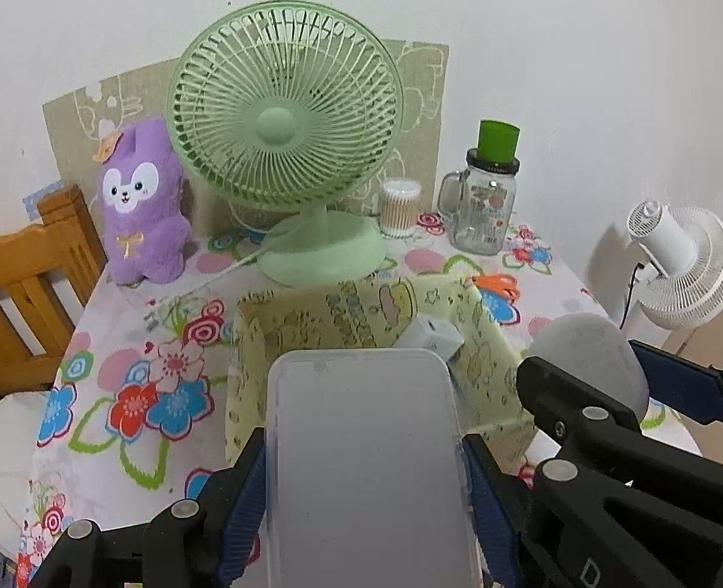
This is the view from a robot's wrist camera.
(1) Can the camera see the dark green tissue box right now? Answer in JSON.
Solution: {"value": false}
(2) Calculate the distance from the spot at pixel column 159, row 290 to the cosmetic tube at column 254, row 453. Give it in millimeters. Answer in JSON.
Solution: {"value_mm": null}
